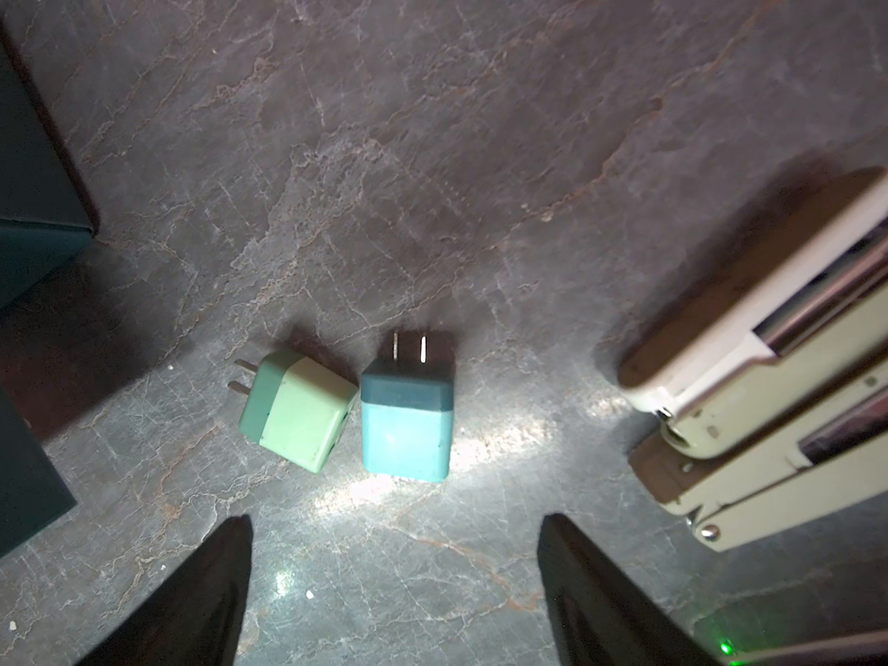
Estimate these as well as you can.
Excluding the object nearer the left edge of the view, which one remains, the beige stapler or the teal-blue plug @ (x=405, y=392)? the beige stapler
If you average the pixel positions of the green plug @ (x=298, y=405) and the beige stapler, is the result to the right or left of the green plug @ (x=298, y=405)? right
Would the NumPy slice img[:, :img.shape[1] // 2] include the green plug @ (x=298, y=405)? yes
